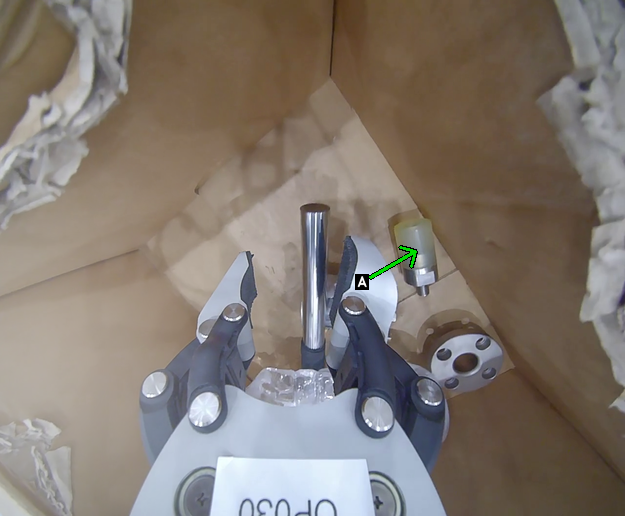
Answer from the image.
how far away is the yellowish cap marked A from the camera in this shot 168 millimeters
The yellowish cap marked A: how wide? 27 millimeters
